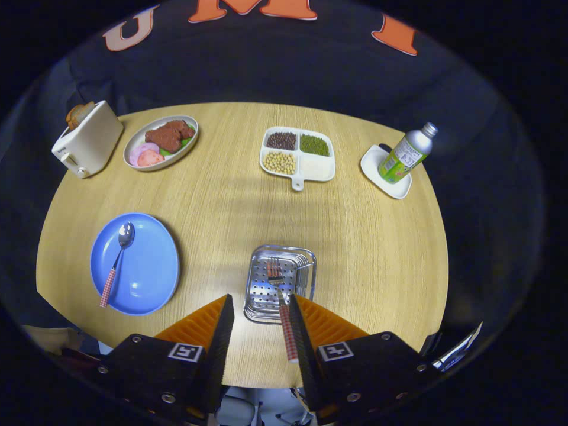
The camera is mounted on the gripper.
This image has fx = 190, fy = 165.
> Could you check which is nearer to the camera, point column 281, row 345 or point column 408, row 146? Format: JSON
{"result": "point column 281, row 345"}
> Camera-to-point column 308, row 81 range in cm? Format: JSON
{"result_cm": 47.8}
> Is point column 397, row 196 out past 19 cm from the camera? Format: JSON
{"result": true}
> Point column 405, row 322 is how far from the camera in cm? Format: JSON
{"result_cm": 26.2}
> So how far is point column 281, row 345 from point column 352, row 174 in cm? Format: JSON
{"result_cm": 40.0}
> Estimate the camera's range to point column 352, row 174. (Unit: cm) Format: JSON
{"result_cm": 40.0}
> What's the distance to point column 337, row 162 from the camera position in cm? Format: JSON
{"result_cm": 41.0}
